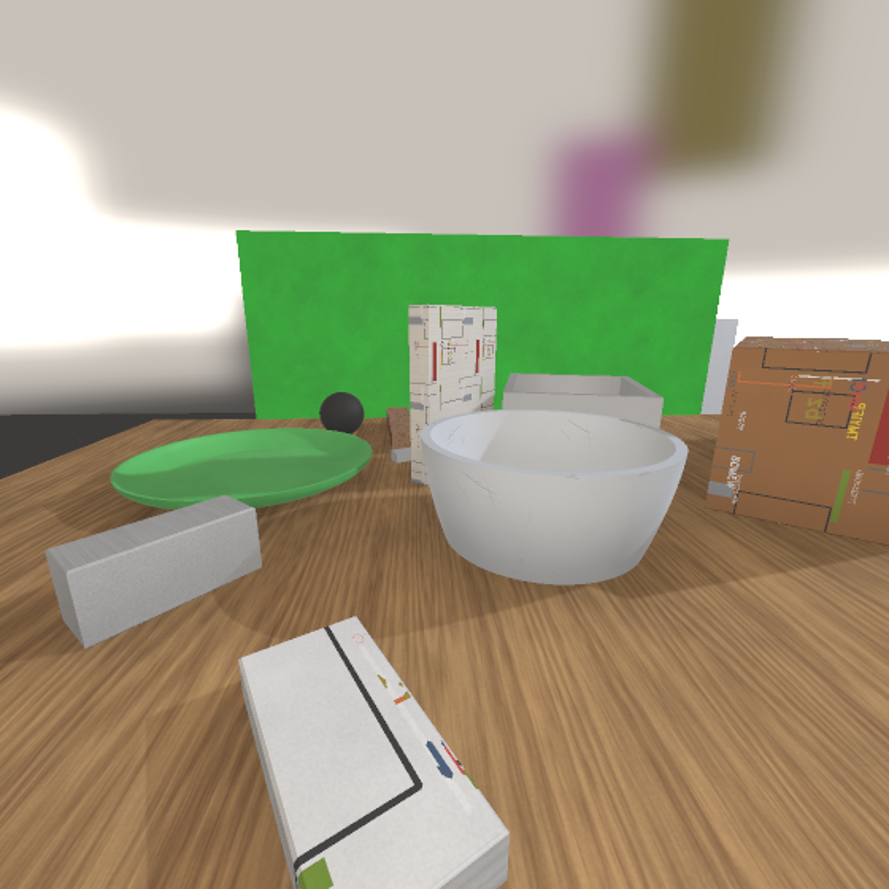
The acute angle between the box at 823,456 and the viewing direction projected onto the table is 34°.
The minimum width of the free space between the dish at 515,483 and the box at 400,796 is 61 millimeters.
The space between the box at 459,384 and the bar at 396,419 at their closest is 38 millimeters.
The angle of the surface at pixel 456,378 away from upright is 0°.
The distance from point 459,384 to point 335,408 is 139 millimeters.
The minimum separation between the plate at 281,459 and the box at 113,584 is 26 millimeters.
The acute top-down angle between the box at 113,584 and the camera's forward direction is 37°.
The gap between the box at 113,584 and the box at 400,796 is 58 millimeters.
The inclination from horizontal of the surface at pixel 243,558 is 90°.
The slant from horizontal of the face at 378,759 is 0°.
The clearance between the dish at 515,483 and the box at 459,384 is 23 millimeters.
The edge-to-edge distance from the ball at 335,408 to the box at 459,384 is 109 millimeters.
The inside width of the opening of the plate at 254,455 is 152 millimeters.
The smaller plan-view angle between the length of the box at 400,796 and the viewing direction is 33°.
